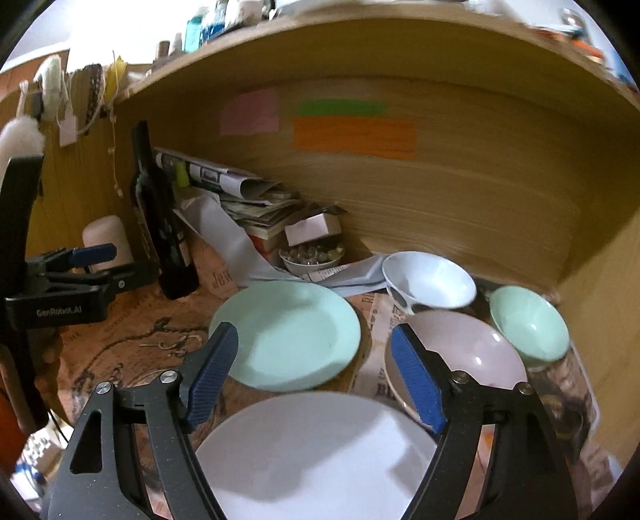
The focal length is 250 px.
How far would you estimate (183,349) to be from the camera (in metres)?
0.270

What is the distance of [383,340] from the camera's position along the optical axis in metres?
0.288

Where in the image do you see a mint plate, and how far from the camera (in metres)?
(286, 334), 0.300 metres

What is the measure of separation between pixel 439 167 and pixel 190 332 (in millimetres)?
426

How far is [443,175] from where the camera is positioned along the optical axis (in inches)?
12.38

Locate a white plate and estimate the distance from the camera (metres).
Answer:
[316,452], 0.163 metres

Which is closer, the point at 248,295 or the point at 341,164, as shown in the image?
the point at 248,295

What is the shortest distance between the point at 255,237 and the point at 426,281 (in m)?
0.287

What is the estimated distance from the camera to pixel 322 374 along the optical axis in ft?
0.776

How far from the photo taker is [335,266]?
0.390 meters

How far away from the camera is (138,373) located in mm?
220

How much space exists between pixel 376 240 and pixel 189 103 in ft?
1.628

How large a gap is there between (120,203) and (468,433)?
523mm

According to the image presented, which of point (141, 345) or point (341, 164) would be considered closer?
point (141, 345)

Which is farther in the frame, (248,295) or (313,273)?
(313,273)

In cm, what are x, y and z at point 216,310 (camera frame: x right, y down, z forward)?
(-14.1, 6.6, 33.8)

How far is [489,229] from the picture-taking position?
313mm

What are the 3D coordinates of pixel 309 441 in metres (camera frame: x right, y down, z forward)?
(-0.002, 0.148, 0.169)

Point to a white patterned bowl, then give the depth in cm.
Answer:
(430, 282), 36.4 cm

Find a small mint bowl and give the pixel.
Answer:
(528, 324)

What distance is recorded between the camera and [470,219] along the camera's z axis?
32.3cm

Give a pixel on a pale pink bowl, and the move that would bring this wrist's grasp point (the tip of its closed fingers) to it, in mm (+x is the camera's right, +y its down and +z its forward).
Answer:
(460, 352), offset (167, 63, 103)
